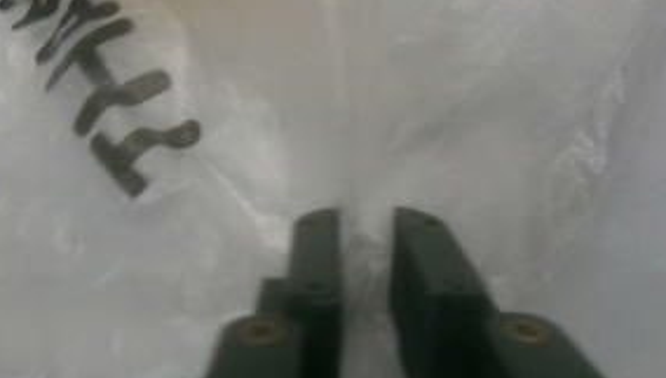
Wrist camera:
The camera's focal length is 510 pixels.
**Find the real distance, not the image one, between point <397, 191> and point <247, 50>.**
5.7 centimetres

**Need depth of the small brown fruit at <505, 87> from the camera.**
small brown fruit not visible

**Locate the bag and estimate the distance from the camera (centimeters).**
<179, 226>, 12.0 centimetres

